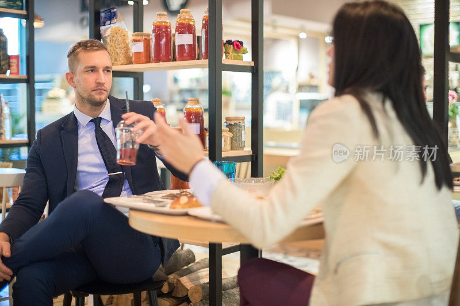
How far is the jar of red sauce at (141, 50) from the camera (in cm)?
319.5
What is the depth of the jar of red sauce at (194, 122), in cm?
285.2
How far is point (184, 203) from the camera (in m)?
1.57
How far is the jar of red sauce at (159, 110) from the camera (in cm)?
309.6
